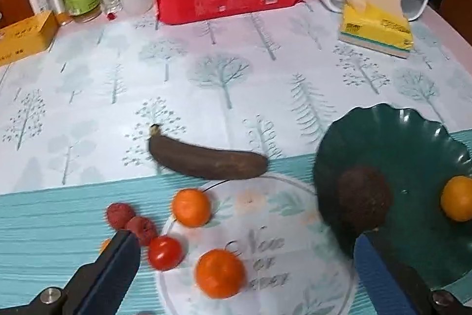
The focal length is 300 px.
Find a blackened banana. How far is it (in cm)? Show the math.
Pixel: (209, 160)
Edges: (147, 143), (260, 175)
Span in pixels = sqrt((260 - 147)**2 + (175 - 143)**2) = 117 px
Physical span ~ 13.1 cm
Depth = focal length * physical span / span in pixels = 300 * 13.1 / 117 = 33.6 cm
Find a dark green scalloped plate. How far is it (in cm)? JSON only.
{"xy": [392, 121], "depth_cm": 35.9}
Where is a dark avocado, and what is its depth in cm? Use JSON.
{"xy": [363, 199], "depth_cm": 25.7}
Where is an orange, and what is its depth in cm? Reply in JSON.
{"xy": [461, 198], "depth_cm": 26.5}
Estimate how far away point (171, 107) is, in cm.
39.2
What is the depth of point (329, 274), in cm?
26.9
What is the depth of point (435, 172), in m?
0.326
